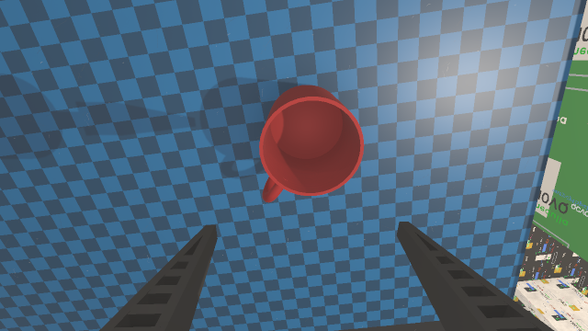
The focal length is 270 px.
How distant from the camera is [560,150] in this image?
20.84 inches

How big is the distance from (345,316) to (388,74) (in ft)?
1.190

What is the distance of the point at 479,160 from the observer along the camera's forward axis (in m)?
0.322

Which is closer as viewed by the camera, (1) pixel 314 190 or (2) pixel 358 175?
(1) pixel 314 190

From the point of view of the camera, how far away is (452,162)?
322mm

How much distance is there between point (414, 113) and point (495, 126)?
9.6 cm

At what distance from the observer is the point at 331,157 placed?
0.292 meters

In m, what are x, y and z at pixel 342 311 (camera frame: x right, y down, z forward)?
(0.075, 0.227, 0.417)

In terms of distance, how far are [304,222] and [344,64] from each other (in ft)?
0.657

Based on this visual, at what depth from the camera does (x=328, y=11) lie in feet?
0.857

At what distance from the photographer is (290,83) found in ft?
0.940

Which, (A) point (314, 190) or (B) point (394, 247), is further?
(B) point (394, 247)

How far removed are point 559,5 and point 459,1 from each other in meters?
0.098

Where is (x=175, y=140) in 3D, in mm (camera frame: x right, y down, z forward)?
(-138, -29, 310)

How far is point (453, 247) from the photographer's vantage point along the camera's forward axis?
0.371 metres

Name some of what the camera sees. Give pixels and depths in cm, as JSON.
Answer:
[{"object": "mug", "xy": [309, 143], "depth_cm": 30.8}]

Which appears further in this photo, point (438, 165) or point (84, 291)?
point (84, 291)

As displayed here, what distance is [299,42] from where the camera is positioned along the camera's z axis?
27.2 cm
